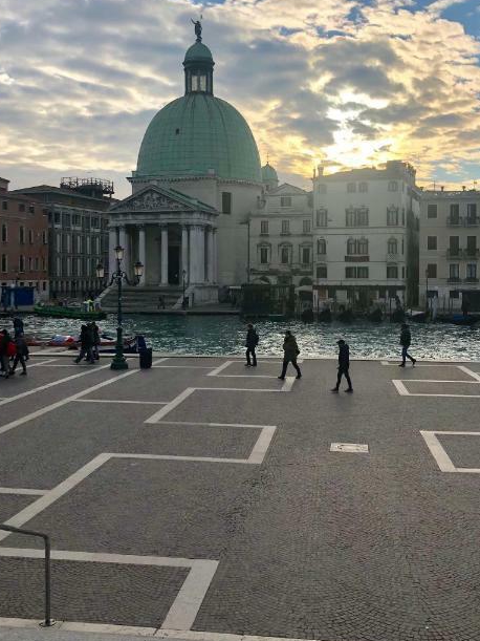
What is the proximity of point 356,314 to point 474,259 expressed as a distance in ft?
43.4

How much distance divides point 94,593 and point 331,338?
43.4 meters

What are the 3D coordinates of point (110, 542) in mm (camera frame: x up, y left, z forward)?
(-3063, 1791, 10242)

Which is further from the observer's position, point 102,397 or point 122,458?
point 102,397

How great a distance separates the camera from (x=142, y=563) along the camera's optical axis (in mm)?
9499

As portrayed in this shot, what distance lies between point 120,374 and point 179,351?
1265 cm

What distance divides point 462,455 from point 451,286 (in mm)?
61481

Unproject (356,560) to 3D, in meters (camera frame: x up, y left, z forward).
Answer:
(-3.08, -1.50, 9.65)

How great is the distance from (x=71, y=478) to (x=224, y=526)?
3732 millimetres

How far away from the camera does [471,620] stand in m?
8.05

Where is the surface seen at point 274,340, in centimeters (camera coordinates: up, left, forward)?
(-133, -228, 4941)

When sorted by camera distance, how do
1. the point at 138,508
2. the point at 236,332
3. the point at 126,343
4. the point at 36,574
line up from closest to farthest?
the point at 36,574 < the point at 138,508 < the point at 126,343 < the point at 236,332

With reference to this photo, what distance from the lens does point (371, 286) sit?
78.9 metres

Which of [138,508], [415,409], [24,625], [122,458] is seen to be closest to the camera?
[24,625]

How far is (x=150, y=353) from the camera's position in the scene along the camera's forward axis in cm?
2945

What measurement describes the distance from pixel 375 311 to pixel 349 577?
59.7 metres

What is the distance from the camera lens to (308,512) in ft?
37.9

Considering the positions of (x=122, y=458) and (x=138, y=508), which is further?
(x=122, y=458)

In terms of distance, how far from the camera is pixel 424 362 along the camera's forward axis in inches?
1234

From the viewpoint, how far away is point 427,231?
242ft

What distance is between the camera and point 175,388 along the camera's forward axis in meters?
23.8

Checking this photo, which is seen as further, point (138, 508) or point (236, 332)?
point (236, 332)

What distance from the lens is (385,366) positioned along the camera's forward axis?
97.2 ft
